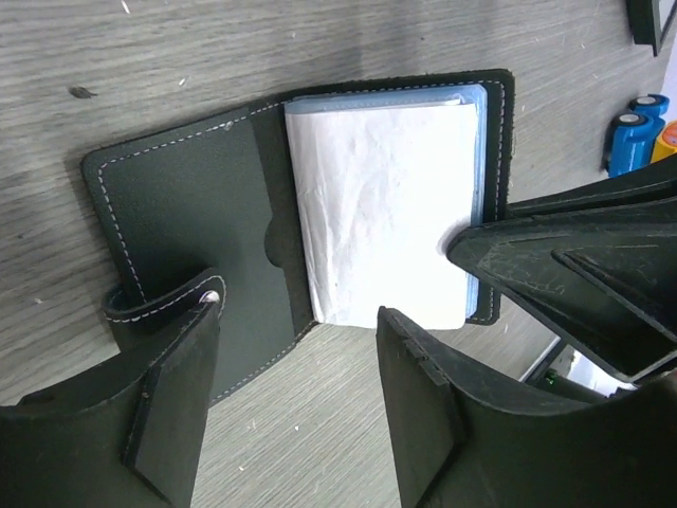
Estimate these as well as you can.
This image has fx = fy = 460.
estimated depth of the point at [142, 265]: 14.2 cm
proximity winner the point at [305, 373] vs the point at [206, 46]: the point at [206, 46]
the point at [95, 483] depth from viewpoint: 6.0 cm
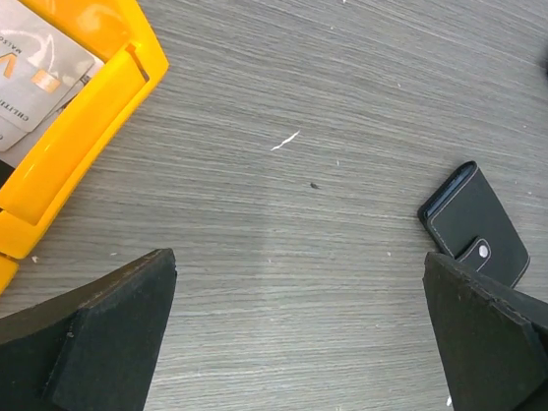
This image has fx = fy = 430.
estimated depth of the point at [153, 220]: 24.8 cm
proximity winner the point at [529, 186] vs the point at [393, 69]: the point at [393, 69]
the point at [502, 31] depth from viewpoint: 38.7 cm
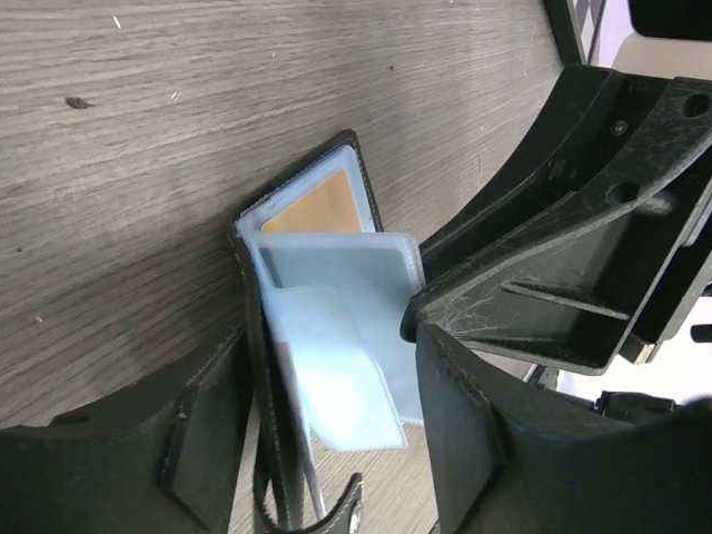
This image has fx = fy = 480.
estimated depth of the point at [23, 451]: 4.3 cm
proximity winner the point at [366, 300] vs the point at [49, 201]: the point at [49, 201]
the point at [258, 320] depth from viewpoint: 13.7 cm
